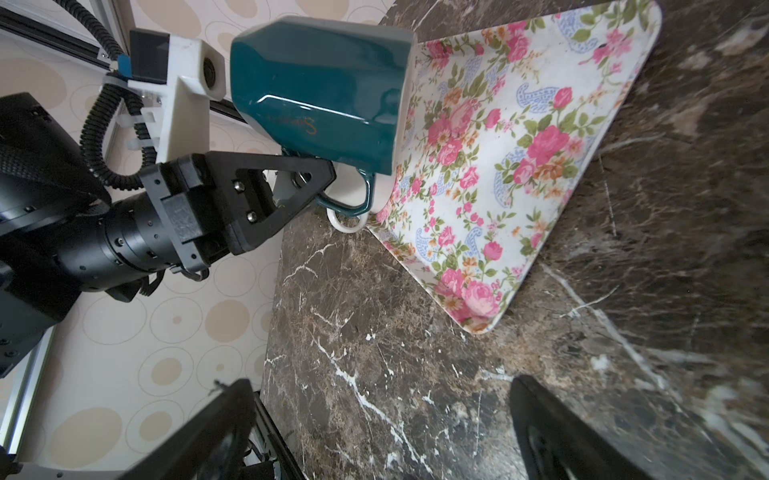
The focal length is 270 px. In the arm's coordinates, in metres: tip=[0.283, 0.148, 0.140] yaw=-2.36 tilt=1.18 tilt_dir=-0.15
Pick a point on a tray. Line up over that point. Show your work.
Tray: pixel (541, 124)
Going straight down, the gripper lands at: (555, 371)
Gap right in the image: about 0.028 m (measured in the arm's xy plane; from this camera angle, the point appears left of the landing spot)
Gap up in the image: about 0.154 m
Image right, in the arm's axes = (cos(yaw), sin(yaw)) = (cos(-2.36), sin(-2.36)) = (-0.710, -0.704)
Image up, in the arm's axes = (-sin(yaw), cos(yaw)) = (0.704, -0.710)
Move = gap right * image right + gap up * image up = 0.028 * (-0.710, -0.704) + 0.154 * (0.704, -0.710) = (0.089, -0.129) m
Goal = tip + move = (0.283, 0.148) + (0.089, -0.129) = (0.372, 0.019) m
Distance to move = sqrt(0.089^2 + (-0.129)^2) = 0.157 m
Already lined up (within 0.02 m)? 0.157 >= 0.02, so no
